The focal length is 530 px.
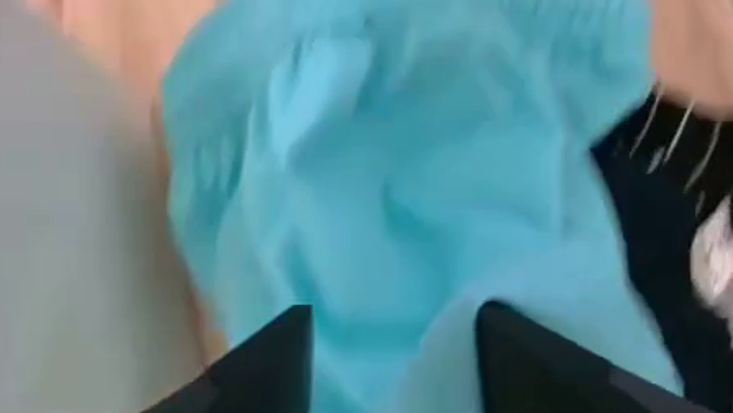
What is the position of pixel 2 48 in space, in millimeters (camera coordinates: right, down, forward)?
(-182, -79, 261)

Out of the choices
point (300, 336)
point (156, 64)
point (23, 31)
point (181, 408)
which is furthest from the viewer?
point (156, 64)

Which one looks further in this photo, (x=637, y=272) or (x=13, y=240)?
(x=637, y=272)

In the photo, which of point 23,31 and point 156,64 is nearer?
point 23,31

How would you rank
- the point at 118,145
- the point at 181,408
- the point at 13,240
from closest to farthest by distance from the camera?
the point at 181,408, the point at 13,240, the point at 118,145

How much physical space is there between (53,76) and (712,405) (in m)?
0.414

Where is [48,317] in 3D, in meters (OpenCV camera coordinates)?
(-0.148, 0.051, 0.237)

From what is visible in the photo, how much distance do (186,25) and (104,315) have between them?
0.864ft

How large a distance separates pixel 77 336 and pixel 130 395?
5.2cm

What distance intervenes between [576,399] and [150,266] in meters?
0.331

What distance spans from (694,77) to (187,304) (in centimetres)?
38.5

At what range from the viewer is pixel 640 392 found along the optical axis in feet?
0.220

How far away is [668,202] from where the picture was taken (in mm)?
301

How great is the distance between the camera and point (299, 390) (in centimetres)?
8.7

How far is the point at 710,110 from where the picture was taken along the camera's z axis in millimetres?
357

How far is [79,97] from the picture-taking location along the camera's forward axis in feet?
1.055

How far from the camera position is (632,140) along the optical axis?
0.328 m

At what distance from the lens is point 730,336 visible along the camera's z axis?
0.305 meters

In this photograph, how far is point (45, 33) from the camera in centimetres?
30.4

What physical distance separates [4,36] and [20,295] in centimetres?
13.6

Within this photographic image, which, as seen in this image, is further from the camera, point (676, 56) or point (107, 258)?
point (676, 56)

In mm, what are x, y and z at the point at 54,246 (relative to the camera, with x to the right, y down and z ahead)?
(-155, 20, 256)

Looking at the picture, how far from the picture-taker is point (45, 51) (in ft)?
0.980
